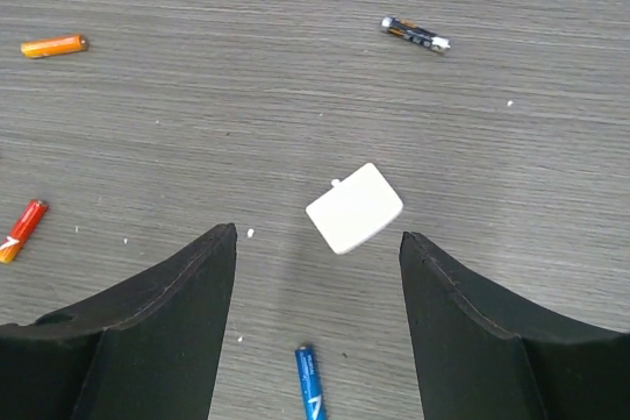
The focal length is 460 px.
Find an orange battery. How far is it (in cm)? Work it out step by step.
Location: (73, 43)
Edges: (21, 51), (88, 41)
Size in the image = sqrt((88 - 21)**2 + (51 - 41)**2) = 68 px
Real size ~ 4.6 cm
Depth = focal length * real size / size in the image = 460 * 4.6 / 68 = 31.1 cm
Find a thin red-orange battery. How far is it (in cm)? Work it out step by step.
Location: (37, 208)
Edges: (0, 262), (41, 201)
Size in the image = sqrt((41 - 0)**2 + (262 - 201)**2) = 73 px
Real size ~ 4.4 cm
Depth = focal length * real size / size in the image = 460 * 4.4 / 73 = 27.7 cm
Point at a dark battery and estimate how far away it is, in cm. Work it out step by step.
Location: (399, 28)
Edges: (383, 21), (449, 47)
Size in the image = sqrt((449 - 383)**2 + (47 - 21)**2) = 71 px
Real size ~ 4.3 cm
Depth = focal length * real size / size in the image = 460 * 4.3 / 71 = 27.9 cm
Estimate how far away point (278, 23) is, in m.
0.293
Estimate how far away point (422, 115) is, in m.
0.273
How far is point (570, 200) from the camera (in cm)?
25.6
